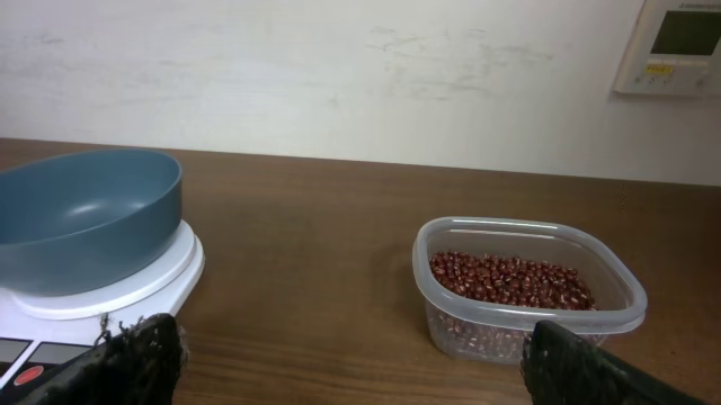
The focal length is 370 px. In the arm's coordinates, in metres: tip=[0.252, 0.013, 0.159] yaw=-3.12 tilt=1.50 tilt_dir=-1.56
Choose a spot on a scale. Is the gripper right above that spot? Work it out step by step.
Scale: pixel (49, 324)
Spot straight below the gripper: below the picture
Gap right in the picture ≈ -0.232 m
Gap up in the picture ≈ 0.129 m
Picture right, in the arm's axes = (cos(yaw), sin(yaw)) = (cos(-3.12), sin(-3.12)) = (-1.000, -0.022)
Picture up, in the arm's axes = (-sin(yaw), cos(yaw)) = (0.022, -1.000)
Move = gap right × picture right + gap up × picture up = -0.232 × (-1.000, -0.022) + 0.129 × (0.022, -1.000) = (0.235, -0.124) m
Target = tip + move = (0.252, 0.013) + (0.235, -0.124) = (0.487, -0.111) m
Distance to move = √(0.235² + (-0.124)²) = 0.266 m
Lined up (within 0.02 m)? 0.266 ≥ 0.02, so no
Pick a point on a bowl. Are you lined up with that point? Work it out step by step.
Bowl: pixel (91, 201)
Spot straight below the gripper: below the picture
Gap right in the picture ≈ -0.270 m
Gap up in the picture ≈ 0.257 m
Picture right, in the arm's axes = (cos(yaw), sin(yaw)) = (cos(-3.12), sin(-3.12)) = (-1.000, -0.022)
Picture up, in the arm's axes = (-sin(yaw), cos(yaw)) = (0.022, -1.000)
Move = gap right × picture right + gap up × picture up = -0.270 × (-1.000, -0.022) + 0.257 × (0.022, -1.000) = (0.276, -0.251) m
Target = tip + move = (0.252, 0.013) + (0.276, -0.251) = (0.528, -0.238) m
Distance to move = √(0.276² + (-0.251)²) = 0.373 m
Lined up (within 0.02 m)? 0.373 ≥ 0.02, so no
